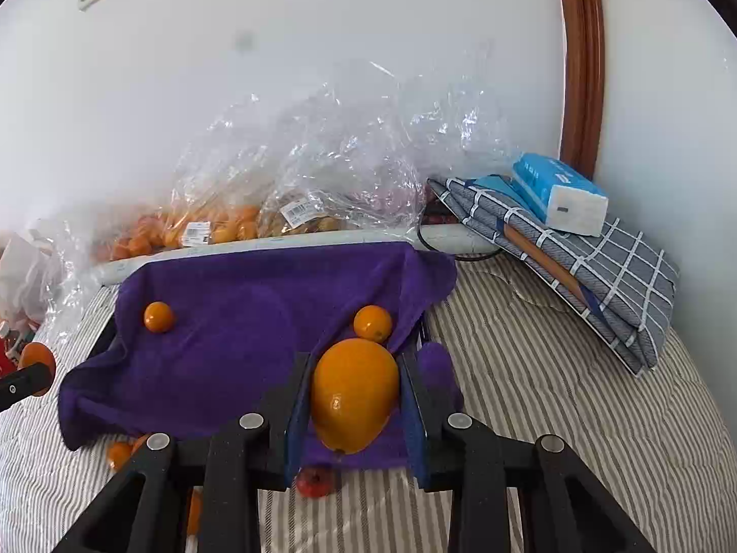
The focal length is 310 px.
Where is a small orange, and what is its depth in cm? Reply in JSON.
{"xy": [373, 320], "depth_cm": 24.6}
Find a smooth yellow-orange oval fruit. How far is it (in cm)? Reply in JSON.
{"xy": [353, 393], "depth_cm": 9.4}
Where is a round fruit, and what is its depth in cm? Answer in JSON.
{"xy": [119, 453], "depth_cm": 16.1}
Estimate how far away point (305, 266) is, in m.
0.325
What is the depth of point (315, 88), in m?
0.390
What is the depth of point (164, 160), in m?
0.423
